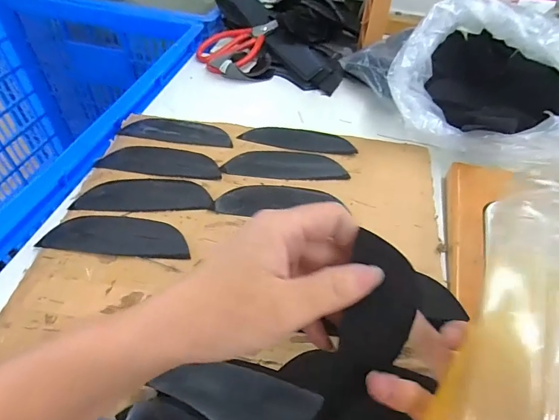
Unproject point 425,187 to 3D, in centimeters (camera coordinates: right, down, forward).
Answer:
(17.2, -2.6, 44.3)

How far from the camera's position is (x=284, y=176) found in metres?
0.443

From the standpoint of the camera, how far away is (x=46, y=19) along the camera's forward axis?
0.768 m

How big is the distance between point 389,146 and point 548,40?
0.684 feet

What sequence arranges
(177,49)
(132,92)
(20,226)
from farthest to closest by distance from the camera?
(177,49) → (132,92) → (20,226)

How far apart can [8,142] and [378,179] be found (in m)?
0.843

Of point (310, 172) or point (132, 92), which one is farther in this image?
point (132, 92)

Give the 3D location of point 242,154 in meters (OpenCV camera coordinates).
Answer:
(-0.046, -0.070, 0.472)

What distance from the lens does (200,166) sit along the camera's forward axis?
451mm

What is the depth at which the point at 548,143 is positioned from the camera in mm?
423

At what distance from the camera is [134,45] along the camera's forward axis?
736 mm

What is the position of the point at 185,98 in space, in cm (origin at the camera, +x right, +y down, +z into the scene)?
(-14.0, -16.7, 56.5)

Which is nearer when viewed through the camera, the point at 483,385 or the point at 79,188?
the point at 483,385

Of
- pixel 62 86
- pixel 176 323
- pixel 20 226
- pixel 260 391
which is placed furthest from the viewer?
pixel 62 86

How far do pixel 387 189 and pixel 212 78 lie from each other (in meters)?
0.330

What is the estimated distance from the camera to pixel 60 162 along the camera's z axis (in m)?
0.427

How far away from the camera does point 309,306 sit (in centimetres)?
16.9

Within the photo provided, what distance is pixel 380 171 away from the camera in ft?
1.495

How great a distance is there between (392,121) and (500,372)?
420 mm

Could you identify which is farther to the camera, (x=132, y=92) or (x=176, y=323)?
(x=132, y=92)

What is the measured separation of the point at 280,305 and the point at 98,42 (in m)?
0.828

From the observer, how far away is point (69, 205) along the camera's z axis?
0.413 meters

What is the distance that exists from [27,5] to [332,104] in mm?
662
